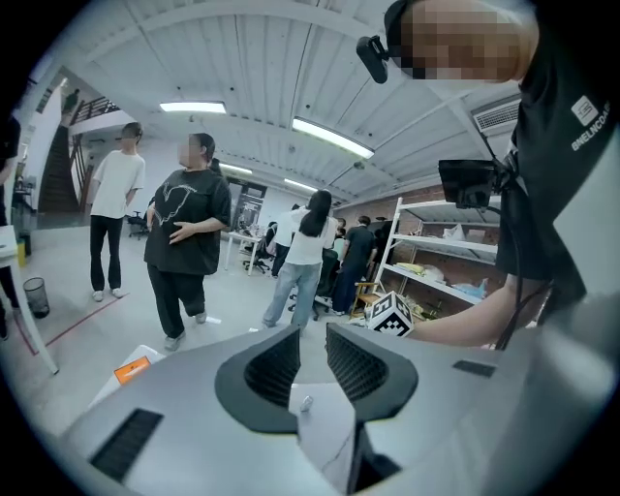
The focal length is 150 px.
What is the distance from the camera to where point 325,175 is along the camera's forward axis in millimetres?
3886

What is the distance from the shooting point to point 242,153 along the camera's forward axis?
3.490m

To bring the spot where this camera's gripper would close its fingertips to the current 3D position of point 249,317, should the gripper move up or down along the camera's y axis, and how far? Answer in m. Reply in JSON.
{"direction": "down", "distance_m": 0.739}

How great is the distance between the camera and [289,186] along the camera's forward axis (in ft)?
15.720

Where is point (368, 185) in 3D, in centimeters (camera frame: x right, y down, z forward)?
(151.9, -175.1, 360.2)

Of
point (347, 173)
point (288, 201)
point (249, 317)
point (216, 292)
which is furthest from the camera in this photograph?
point (288, 201)

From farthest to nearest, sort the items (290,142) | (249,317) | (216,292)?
(290,142) > (216,292) > (249,317)

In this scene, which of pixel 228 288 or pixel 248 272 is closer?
pixel 228 288

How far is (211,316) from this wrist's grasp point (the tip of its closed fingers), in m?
1.768

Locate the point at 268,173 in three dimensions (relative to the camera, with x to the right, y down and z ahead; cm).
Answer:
(-141.5, -251.5, 437.0)

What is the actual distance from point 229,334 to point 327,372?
984 mm

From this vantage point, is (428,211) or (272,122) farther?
(272,122)

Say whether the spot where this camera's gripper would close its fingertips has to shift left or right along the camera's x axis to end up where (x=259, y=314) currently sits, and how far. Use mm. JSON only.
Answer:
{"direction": "left", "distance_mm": 669}

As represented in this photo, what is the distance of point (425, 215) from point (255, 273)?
3.239 meters

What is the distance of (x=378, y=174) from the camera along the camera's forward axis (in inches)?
110.15

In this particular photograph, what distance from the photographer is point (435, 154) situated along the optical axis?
5.314ft

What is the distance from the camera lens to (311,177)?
4280 millimetres

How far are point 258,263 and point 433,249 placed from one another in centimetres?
347.9

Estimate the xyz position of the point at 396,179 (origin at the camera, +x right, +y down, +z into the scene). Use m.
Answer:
(1.873, -1.572, 2.795)

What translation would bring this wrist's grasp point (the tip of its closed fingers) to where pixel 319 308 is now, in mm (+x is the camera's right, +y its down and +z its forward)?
(107, 886, 2159)

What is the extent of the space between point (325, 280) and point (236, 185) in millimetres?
5088

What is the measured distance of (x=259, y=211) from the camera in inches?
199.47

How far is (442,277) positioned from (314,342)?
1.696 metres

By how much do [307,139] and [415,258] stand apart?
2.844 metres

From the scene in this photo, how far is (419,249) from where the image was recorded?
78.57 inches

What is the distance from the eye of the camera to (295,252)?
4.381ft

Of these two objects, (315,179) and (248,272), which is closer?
(248,272)
